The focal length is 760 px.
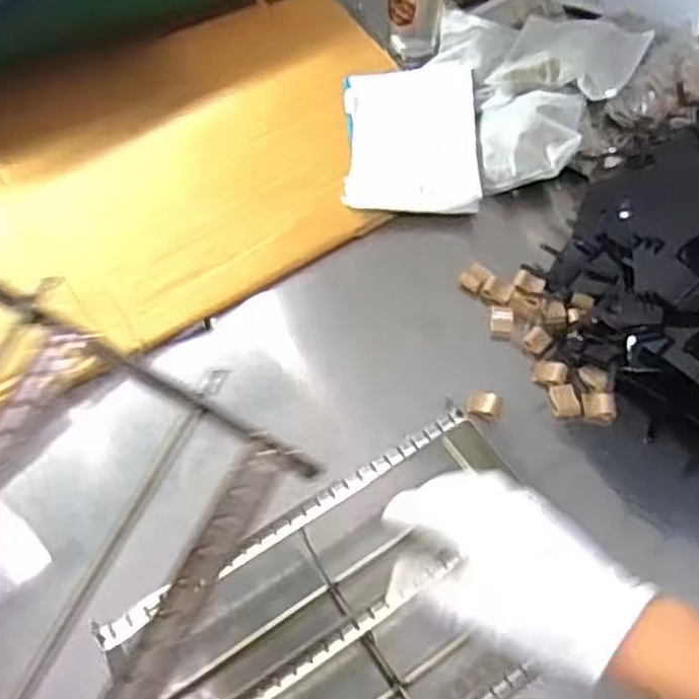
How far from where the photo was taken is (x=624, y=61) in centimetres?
79.2

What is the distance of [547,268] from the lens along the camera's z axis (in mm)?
748

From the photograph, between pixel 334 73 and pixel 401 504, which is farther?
pixel 334 73

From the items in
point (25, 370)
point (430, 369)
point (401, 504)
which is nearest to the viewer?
point (25, 370)

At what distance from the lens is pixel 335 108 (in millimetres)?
815

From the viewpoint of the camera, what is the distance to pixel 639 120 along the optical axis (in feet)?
2.477

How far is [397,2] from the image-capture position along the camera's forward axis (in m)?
0.830

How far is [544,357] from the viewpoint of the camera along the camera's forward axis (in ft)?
2.219

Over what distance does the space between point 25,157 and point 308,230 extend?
0.986ft

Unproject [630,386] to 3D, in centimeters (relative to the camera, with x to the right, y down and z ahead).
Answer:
(24.6, 3.2, 65.2)

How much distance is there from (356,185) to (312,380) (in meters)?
0.218

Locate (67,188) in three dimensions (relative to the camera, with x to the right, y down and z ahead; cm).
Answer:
(-27.8, -15.9, 76.7)

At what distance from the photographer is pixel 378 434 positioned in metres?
0.659

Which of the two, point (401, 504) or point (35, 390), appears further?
point (401, 504)

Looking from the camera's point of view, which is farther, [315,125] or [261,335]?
[315,125]

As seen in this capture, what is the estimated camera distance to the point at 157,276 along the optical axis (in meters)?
0.713

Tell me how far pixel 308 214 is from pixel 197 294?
138 millimetres

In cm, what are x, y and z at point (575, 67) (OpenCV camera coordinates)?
(22.6, -28.0, 75.4)

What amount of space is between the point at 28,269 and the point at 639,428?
0.556 m

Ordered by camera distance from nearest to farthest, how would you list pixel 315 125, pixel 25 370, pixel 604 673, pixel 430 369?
1. pixel 25 370
2. pixel 604 673
3. pixel 430 369
4. pixel 315 125

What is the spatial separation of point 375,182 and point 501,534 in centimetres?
42.1

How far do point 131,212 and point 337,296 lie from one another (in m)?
0.219

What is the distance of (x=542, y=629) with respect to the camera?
419mm
